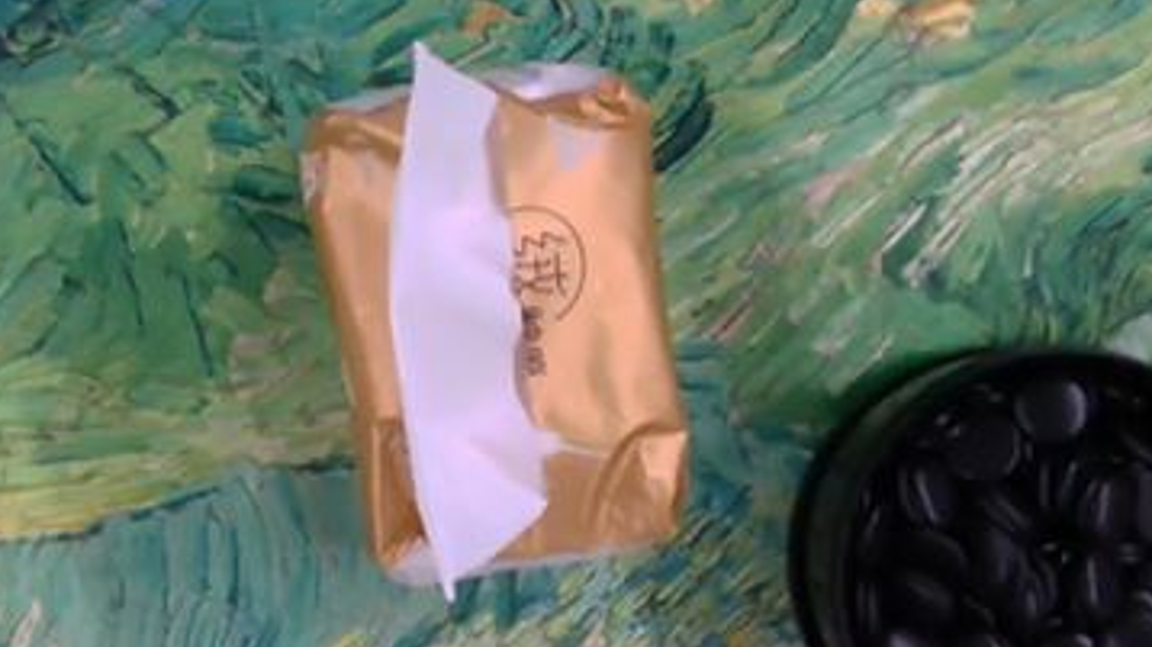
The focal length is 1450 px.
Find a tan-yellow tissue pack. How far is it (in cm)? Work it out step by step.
Pixel: (603, 339)
Opposite edges: (462, 74), (554, 561)
Size in pixels = √((554 − 462)² + (561 − 74)²) = 496 px
Actual size ≈ 13.4 cm
Distance = focal length × actual size / size in pixels = 1450 × 13.4 / 496 = 39.2 cm
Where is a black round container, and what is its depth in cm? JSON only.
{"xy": [1037, 577], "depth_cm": 40.5}
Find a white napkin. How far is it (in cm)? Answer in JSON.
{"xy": [458, 339], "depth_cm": 35.8}
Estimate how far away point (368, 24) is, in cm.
44.4
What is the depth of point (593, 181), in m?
0.390
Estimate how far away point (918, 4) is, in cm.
44.8
